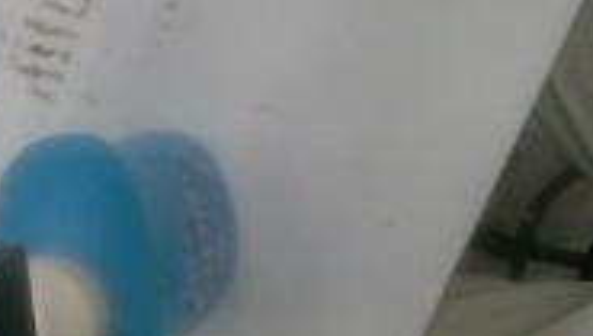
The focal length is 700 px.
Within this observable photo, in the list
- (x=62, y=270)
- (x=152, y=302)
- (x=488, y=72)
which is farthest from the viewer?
(x=488, y=72)

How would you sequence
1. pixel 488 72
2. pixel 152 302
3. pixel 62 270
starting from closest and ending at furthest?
pixel 62 270 < pixel 152 302 < pixel 488 72

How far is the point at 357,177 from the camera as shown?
0.354 meters

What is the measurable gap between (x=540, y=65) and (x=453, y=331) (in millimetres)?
223

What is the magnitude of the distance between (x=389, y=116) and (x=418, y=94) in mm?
18

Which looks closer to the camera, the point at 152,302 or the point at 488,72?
the point at 152,302

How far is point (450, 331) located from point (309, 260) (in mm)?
188

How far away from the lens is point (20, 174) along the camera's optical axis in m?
0.207

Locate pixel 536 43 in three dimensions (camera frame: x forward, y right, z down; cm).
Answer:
(34.8, 11.7, -6.0)

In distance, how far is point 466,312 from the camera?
0.503 meters

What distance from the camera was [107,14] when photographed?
1.165 ft

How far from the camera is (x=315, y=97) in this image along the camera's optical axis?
35.3 centimetres

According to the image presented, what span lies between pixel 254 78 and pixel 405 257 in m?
0.119

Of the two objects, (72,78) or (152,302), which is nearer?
(152,302)

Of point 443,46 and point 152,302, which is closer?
point 152,302

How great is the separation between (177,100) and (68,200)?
0.536 ft

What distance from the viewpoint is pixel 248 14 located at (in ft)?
1.154

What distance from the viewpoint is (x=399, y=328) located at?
1.170ft

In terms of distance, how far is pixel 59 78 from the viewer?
1.173 feet

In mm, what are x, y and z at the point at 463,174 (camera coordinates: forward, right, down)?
(352, 83, 4)

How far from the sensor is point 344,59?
1.152 feet

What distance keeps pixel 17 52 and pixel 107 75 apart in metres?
0.049

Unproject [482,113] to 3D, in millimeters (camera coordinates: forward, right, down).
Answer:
(350, 92, -26)
